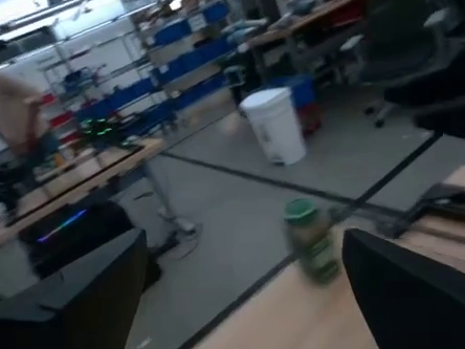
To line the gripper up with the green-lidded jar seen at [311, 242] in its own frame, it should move 9.5 cm to the right and 13.6 cm down.
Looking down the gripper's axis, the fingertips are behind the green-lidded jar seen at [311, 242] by 24.6 cm.
